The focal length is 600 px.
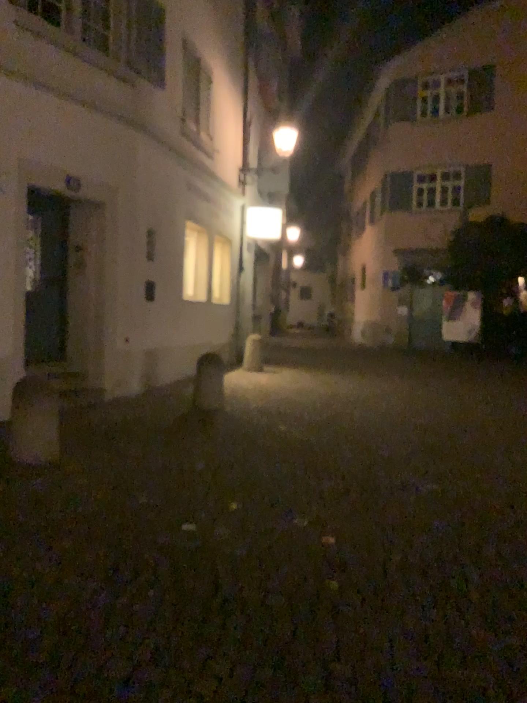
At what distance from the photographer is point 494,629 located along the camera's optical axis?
2.77 meters

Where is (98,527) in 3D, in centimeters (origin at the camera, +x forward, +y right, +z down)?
(360, -99, 111)

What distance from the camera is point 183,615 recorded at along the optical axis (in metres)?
2.73

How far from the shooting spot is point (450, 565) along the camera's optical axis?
338 cm

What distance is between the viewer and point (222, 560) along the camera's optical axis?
3281 mm

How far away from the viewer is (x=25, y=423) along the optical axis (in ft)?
15.6

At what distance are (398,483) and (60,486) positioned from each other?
2603 millimetres

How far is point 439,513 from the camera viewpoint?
165 inches

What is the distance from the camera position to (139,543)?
11.2ft

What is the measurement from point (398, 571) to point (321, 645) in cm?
89

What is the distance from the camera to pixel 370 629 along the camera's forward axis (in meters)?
2.70

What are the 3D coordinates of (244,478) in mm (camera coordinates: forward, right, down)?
(4707, -143, 1059)

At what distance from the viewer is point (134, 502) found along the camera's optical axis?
13.2 feet

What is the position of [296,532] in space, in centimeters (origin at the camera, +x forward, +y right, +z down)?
(371, 21, 118)
